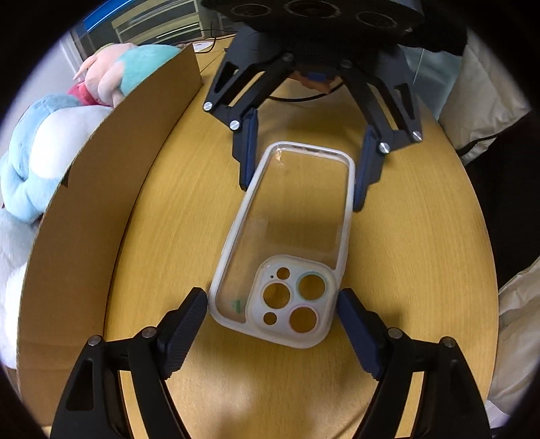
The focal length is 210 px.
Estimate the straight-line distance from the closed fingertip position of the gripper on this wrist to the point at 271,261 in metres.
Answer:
0.018

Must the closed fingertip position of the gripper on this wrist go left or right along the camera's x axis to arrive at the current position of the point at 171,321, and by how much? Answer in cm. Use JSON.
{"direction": "left", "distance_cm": 4.6}

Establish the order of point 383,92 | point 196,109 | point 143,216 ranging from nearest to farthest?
point 383,92 < point 143,216 < point 196,109

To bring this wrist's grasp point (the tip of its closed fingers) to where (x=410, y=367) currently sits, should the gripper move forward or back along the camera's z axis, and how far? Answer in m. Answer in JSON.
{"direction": "back", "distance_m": 0.080}

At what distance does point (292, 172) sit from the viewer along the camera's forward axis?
17.7 centimetres

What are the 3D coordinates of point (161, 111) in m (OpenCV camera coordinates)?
(-0.123, -0.136, 0.179)

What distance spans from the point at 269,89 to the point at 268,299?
0.502 ft

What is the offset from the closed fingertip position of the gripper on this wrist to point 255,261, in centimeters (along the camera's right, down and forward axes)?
(-1.1, -1.5, 1.6)

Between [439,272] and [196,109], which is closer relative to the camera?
[439,272]

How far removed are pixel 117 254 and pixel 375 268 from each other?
8.39 inches

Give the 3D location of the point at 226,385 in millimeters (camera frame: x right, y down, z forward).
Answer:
(-30, 103, 112)

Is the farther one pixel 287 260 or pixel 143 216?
pixel 143 216

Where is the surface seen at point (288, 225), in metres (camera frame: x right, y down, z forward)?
(0.013, -0.006, 0.157)

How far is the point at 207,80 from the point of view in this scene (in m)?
0.284

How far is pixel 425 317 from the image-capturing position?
11.9 centimetres

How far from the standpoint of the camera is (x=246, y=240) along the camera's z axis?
0.503 feet

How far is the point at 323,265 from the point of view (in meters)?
0.133

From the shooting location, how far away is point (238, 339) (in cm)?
12.5

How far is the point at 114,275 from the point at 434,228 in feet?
0.976

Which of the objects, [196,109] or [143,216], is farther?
[196,109]

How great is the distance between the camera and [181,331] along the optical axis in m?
0.083

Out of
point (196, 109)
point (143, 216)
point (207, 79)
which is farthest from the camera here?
point (207, 79)

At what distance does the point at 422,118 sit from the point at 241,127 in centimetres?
27.5

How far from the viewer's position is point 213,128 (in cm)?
21.6

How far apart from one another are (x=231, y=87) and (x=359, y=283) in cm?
18.1

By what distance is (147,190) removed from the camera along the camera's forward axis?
0.608 ft
